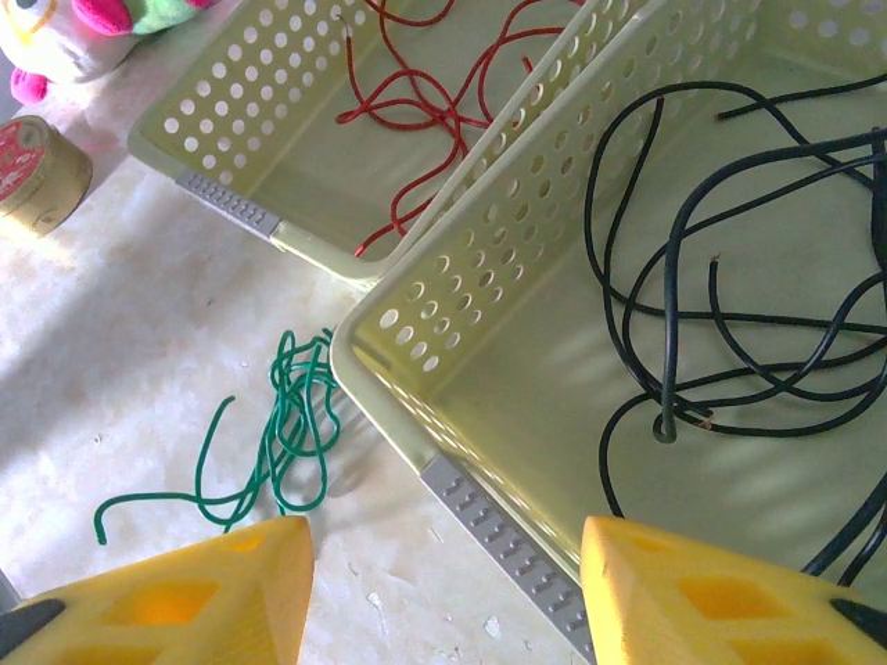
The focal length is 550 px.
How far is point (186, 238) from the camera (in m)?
0.379
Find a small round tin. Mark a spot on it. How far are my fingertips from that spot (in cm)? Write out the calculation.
Where the fingertips would meet: at (447, 544), depth ~ 9.3 cm
Small round tin: at (35, 166), depth ~ 40.6 cm
Forward = object depth - fingertip depth = 40.6 - 9.3 = 31.3 cm
Right of the fingertips ~ -30.8 cm
Down from the fingertips ~ -16.4 cm
Total distance = sqrt(forward**2 + right**2 + down**2) = sqrt(31.3**2 + (-30.8)**2 + (-16.4)**2) = 46.9 cm
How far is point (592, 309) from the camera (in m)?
0.263
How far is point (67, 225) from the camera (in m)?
0.430
